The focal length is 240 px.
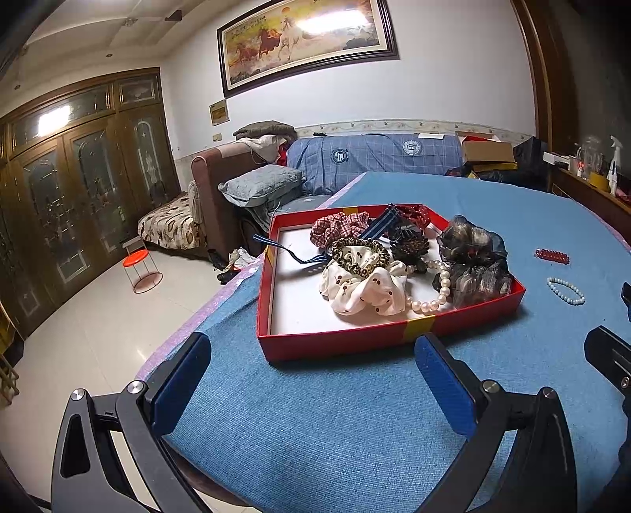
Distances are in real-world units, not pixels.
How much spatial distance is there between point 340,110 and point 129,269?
101.09 inches

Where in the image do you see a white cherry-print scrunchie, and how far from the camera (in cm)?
[363,288], 20.7 cm

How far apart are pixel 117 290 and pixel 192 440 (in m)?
2.621

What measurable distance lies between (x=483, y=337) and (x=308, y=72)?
2.430 metres

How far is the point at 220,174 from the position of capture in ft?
5.324

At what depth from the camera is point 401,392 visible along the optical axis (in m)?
0.148

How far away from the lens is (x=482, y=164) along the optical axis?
3.730 ft

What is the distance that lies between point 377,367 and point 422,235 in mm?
176

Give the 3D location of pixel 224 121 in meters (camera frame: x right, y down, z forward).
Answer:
(-1.073, -1.719, 2.417)

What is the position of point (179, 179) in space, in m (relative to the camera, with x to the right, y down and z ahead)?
(-2.140, -1.342, 3.271)

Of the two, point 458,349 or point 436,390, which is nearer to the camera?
point 436,390

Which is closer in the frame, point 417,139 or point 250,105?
point 417,139

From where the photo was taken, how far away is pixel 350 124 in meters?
1.880

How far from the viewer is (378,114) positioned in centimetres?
173.0

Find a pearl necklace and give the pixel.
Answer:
(434, 292)

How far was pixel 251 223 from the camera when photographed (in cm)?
181.0

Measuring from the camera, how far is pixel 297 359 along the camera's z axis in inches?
7.31

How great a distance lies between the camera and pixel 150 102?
2.385 metres

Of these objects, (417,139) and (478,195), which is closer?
(478,195)

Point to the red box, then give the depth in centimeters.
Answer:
(339,343), 17.6 centimeters
